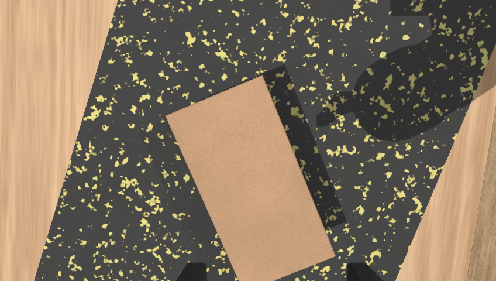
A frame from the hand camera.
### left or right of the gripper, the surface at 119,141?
left

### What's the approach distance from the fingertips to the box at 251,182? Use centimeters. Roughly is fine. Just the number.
19

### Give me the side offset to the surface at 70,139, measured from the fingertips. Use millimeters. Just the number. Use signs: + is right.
-203

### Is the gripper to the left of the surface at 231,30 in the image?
No.

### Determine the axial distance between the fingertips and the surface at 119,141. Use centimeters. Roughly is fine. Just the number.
26

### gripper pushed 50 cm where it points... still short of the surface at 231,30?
No.

